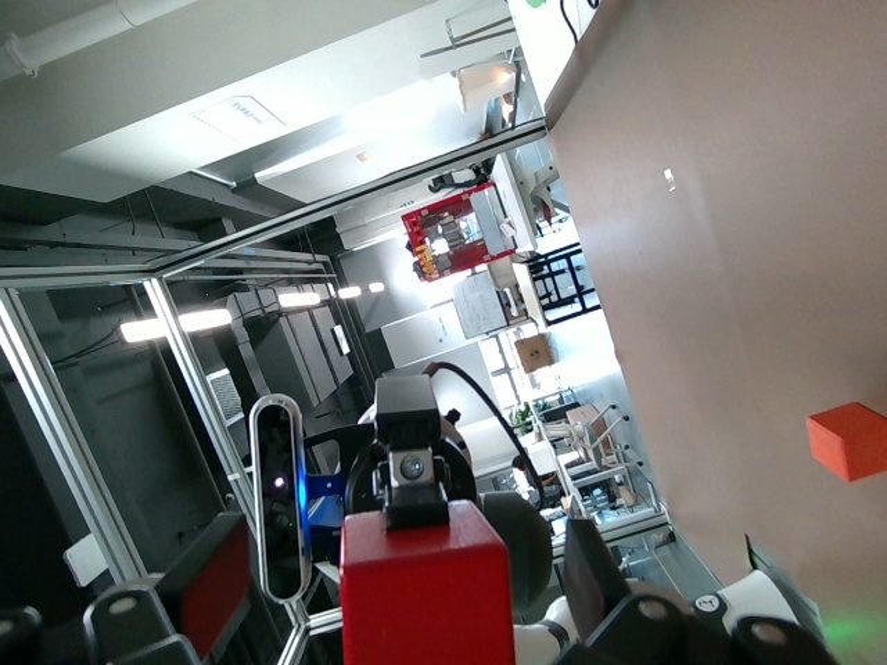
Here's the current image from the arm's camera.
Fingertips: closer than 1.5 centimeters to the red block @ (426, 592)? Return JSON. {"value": false}
